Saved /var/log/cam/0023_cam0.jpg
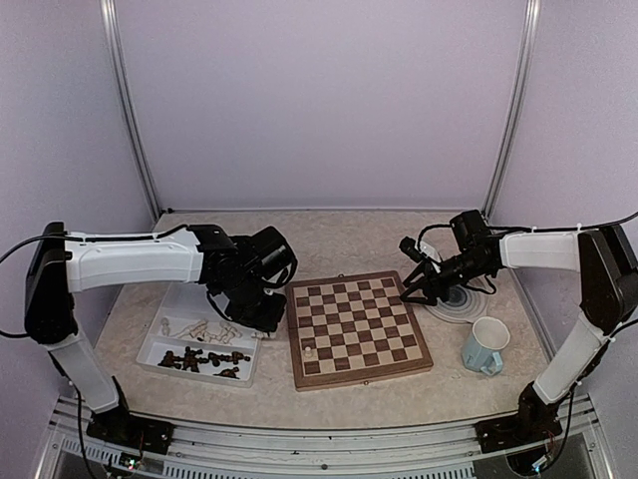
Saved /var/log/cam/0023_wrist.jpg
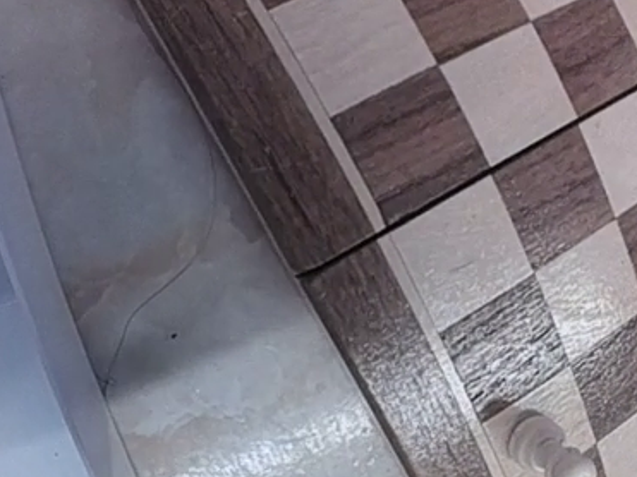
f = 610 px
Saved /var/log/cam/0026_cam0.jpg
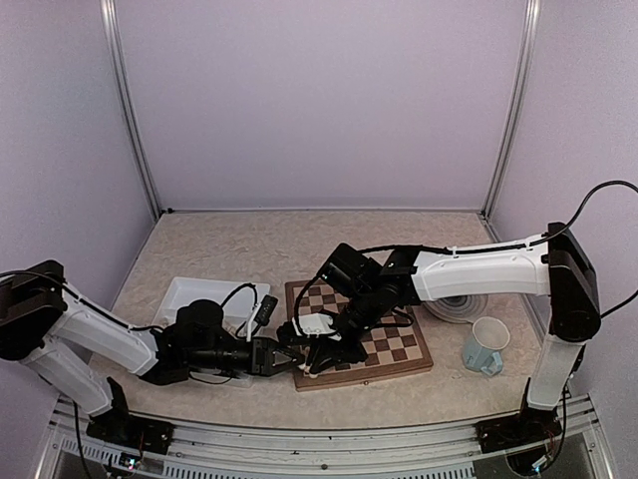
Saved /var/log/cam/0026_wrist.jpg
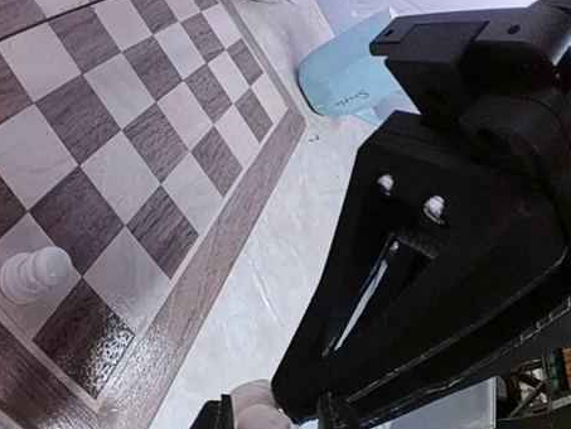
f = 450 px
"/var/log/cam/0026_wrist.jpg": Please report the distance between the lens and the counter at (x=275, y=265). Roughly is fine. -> 292 millimetres
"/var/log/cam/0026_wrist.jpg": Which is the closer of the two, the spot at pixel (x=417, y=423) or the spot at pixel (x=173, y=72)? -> The spot at pixel (x=173, y=72)
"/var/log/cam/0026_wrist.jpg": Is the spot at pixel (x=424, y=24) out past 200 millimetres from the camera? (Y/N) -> N
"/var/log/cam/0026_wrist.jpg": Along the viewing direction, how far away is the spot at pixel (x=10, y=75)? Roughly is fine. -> 136 millimetres
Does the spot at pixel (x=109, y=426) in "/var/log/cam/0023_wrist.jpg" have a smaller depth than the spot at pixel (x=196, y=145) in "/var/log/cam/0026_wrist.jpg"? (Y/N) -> Y
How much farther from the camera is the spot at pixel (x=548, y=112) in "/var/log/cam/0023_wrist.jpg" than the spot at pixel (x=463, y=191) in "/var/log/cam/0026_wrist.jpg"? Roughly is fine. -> 59 millimetres
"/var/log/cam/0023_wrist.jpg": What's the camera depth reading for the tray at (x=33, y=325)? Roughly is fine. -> 120 millimetres
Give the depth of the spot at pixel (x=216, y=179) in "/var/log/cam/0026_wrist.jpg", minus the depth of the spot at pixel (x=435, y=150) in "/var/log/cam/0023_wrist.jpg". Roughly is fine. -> 81 millimetres
